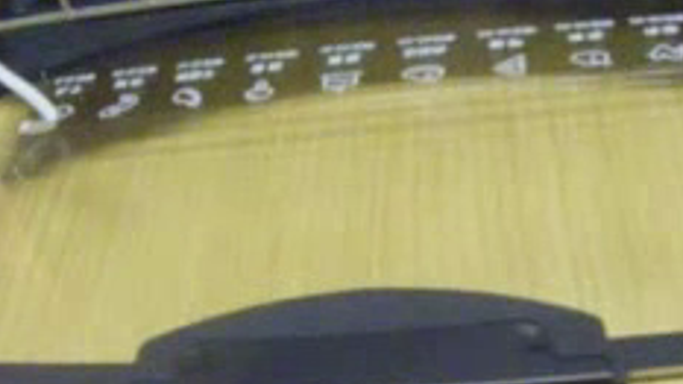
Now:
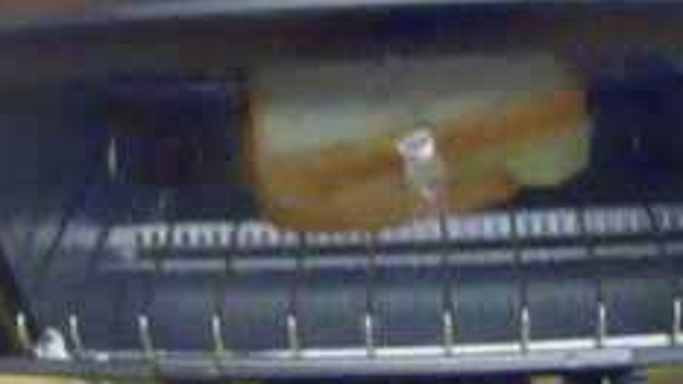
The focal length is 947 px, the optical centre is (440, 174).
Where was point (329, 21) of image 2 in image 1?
out of view
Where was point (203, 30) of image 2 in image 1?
out of view
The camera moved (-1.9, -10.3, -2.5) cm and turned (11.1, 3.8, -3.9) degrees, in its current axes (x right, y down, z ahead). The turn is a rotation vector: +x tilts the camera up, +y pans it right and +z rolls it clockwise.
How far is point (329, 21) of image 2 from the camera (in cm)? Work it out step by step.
Same point in image 1: out of view, so can't triangulate
Depth by eye ≈ 19.0 cm
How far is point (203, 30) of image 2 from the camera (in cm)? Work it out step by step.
Same point in image 1: out of view, so can't triangulate
Depth by eye ≈ 18.8 cm
